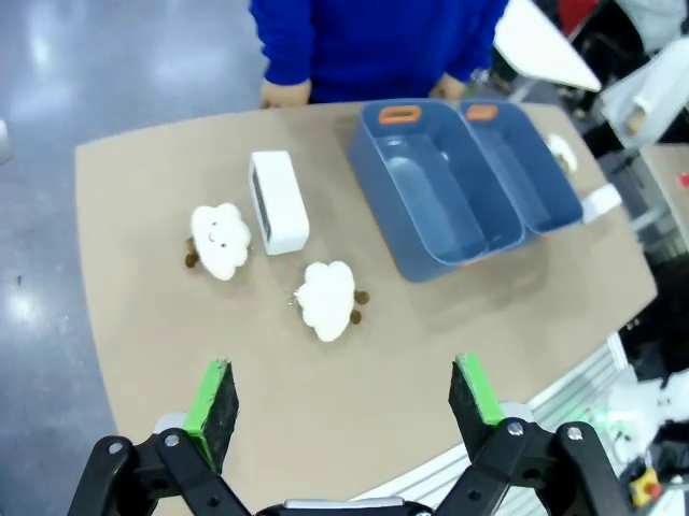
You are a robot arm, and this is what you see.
Question: Keeping the camera still, which direction would the fluffy white toy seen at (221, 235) have to move to be centred left-to-right in the image? Answer left or right.
Answer: right

Question: If the gripper fingers can only open to 50 millimeters, is the fluffy white toy too wide to fit between them? Write 1 for yes and 0 for no.
Answer: 1

